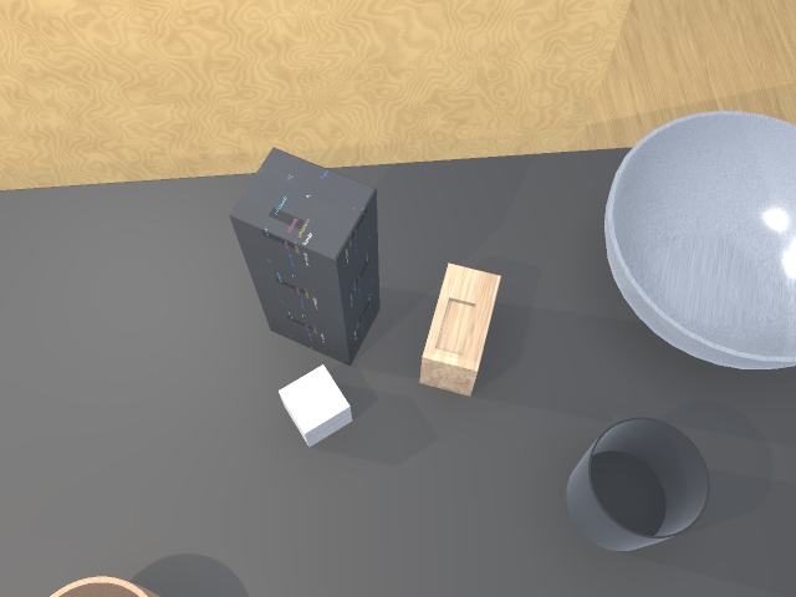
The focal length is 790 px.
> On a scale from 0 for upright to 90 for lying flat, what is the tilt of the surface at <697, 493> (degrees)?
1 deg
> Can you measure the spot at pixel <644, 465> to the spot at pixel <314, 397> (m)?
0.211 m
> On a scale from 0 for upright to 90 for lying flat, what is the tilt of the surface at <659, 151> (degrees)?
16 deg
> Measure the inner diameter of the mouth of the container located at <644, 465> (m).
0.063 m
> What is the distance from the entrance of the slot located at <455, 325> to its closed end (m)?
0.004 m
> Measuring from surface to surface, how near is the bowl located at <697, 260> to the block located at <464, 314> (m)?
0.068 m
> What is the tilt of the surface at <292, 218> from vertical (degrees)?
90 deg
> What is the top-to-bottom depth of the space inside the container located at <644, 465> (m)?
0.064 m
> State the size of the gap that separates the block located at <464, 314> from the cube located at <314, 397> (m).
0.051 m
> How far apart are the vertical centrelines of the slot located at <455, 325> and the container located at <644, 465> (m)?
0.139 m
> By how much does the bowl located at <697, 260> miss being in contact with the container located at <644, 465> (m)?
0.052 m
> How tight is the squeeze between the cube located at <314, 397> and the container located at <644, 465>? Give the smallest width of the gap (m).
0.140 m
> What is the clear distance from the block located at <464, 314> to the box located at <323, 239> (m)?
0.040 m
